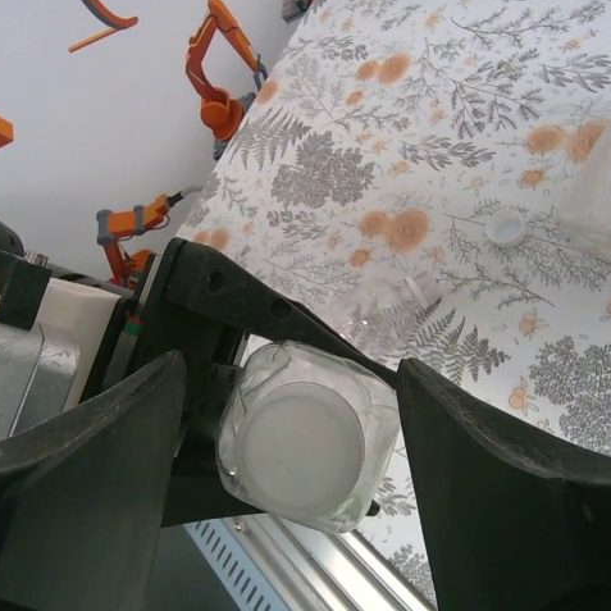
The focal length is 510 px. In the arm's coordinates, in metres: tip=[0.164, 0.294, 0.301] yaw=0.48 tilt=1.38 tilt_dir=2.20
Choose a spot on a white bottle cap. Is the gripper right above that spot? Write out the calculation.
White bottle cap: at (300, 447)
Going straight down, the gripper lands at: (316, 377)
Offset right in the picture: about 0.012 m (measured in the arm's xy plane; from this camera angle, the point appears left of the landing spot)
Offset up in the picture: about -0.027 m
Picture right, in the arm's axes = (cos(yaw), sin(yaw)) = (cos(0.48), sin(0.48)) = (0.887, 0.462)
Picture up, in the arm's axes = (-sin(yaw), cos(yaw)) = (-0.462, 0.887)
Move = offset right * picture right + offset up * picture up = 0.012 * (0.887, 0.462) + (-0.027) * (-0.462, 0.887) = (0.023, -0.018) m
Target = tip + move = (0.164, 0.294) + (0.023, -0.018) = (0.187, 0.276) m
Length of the move = sqrt(0.023^2 + (-0.018)^2) = 0.029 m
Lined up (within 0.02 m)? 0.029 >= 0.02, so no
